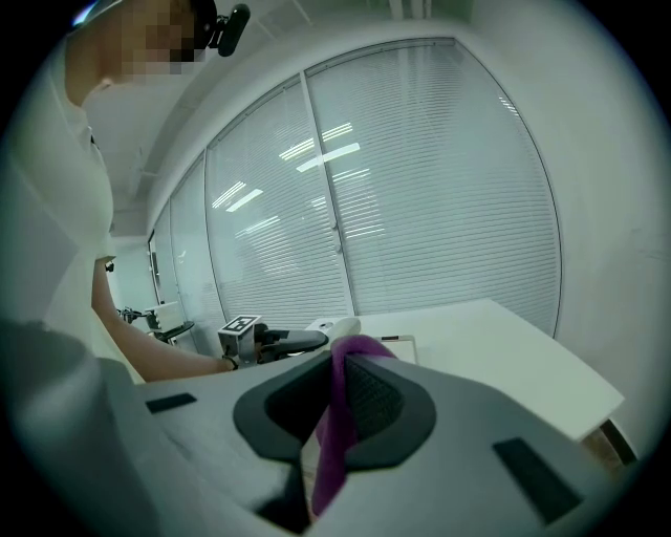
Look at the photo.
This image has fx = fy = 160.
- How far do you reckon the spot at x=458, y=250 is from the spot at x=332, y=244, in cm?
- 55.8 centimeters
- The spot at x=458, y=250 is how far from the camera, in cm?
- 56.0 centimeters
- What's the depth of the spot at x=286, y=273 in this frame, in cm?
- 85.9 centimeters
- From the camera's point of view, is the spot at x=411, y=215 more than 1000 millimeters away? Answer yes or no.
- no
